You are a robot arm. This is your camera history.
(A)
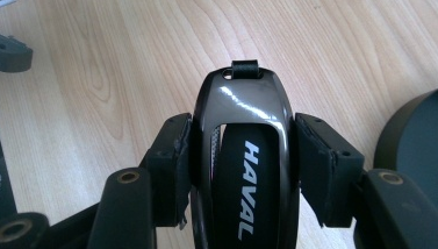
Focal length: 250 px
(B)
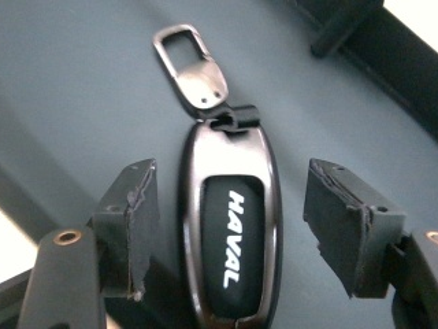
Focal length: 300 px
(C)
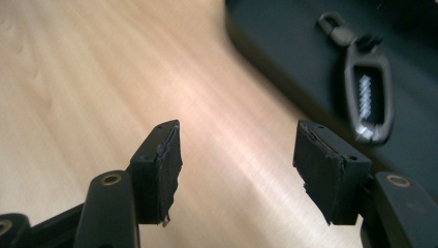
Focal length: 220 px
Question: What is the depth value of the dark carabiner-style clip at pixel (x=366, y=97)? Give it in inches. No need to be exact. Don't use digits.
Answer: Seven inches.

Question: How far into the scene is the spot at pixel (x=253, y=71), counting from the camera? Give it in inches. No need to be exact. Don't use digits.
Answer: Eight inches.

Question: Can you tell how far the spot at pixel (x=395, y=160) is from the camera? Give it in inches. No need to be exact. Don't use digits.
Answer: Seven inches.

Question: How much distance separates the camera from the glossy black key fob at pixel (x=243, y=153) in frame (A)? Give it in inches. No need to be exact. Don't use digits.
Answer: Three inches.

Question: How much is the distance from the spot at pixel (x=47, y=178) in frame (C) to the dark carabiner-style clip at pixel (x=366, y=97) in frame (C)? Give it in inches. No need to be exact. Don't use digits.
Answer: Ten inches.

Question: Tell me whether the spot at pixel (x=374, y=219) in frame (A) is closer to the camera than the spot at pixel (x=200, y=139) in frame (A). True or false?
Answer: True.

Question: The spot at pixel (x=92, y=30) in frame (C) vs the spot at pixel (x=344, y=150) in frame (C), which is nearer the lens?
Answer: The spot at pixel (x=344, y=150) in frame (C).

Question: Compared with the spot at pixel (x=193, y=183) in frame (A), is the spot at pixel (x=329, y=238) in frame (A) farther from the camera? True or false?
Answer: True.

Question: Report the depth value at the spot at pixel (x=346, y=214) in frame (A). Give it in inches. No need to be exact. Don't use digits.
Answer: Three inches.

